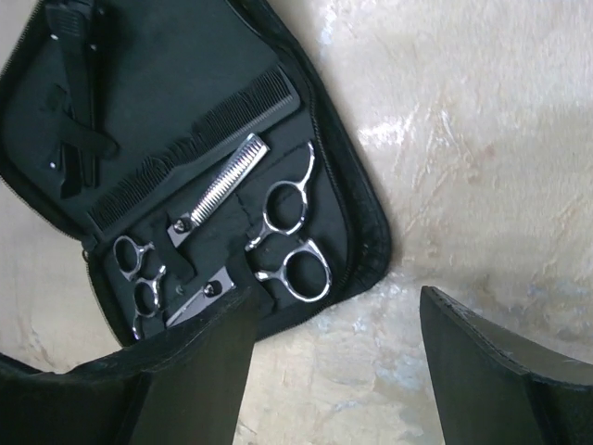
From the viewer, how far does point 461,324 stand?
0.314 ft

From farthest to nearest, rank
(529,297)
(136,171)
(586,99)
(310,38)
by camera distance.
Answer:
(136,171), (310,38), (529,297), (586,99)

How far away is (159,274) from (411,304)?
0.15m

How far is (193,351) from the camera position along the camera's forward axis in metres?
0.09

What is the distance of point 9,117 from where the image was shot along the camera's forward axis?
0.25m

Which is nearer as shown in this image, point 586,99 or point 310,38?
point 586,99

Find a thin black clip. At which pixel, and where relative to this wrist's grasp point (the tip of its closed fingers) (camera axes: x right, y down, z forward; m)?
(79,88), offset (-0.123, -0.095, 0.068)

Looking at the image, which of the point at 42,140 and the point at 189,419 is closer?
the point at 189,419

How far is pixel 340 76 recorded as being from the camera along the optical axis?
0.17m

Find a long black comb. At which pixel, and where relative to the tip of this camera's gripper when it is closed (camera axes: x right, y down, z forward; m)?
(196,153), offset (-0.065, -0.064, 0.066)

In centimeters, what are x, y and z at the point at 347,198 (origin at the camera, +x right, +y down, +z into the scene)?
(2.2, -1.0, 16.9)

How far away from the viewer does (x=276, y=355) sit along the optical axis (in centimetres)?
22.0

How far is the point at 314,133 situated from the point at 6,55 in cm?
28.3

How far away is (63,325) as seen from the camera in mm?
354

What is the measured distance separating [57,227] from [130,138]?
0.322ft

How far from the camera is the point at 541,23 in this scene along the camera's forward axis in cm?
12.4

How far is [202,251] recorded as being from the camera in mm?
228

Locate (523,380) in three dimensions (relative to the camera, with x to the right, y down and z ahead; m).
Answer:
(0.036, 0.025, 0.059)

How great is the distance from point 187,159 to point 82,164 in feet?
0.24
